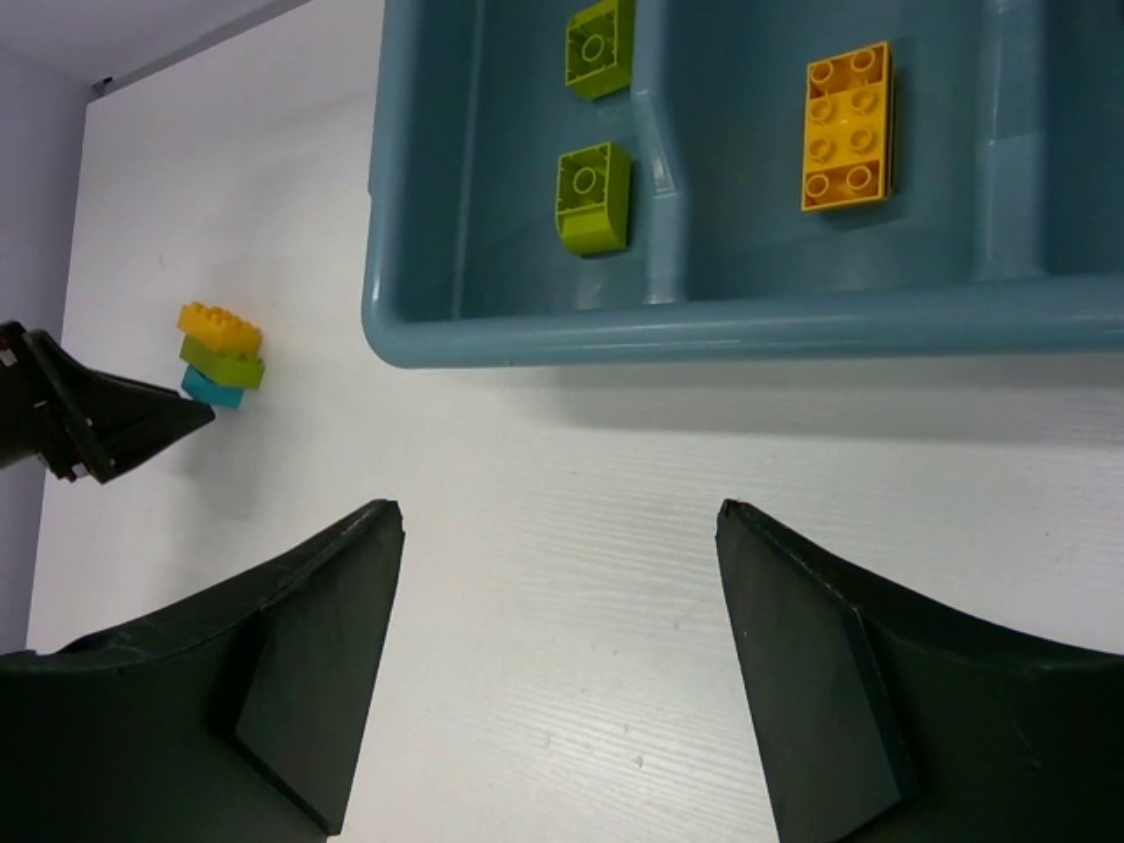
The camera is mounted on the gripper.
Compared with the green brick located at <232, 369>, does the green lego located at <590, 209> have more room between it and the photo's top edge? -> No
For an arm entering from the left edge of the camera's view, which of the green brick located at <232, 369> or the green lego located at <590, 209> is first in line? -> The green brick
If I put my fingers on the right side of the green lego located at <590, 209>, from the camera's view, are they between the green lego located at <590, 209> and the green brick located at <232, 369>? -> No
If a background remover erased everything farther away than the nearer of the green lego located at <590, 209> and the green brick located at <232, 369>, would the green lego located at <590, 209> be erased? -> No
